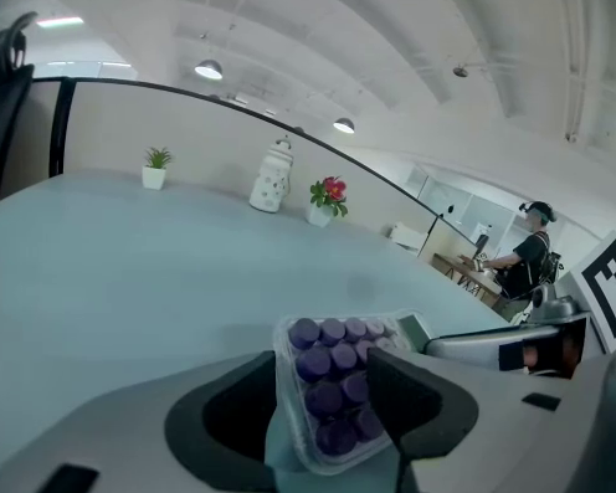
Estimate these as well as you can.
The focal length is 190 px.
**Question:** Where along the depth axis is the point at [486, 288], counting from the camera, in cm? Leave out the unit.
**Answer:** 99.4

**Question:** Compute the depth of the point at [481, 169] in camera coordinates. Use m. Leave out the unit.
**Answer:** 2.412

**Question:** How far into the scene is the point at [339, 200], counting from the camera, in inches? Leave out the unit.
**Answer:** 19.1

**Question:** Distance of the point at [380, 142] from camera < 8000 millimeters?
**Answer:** yes

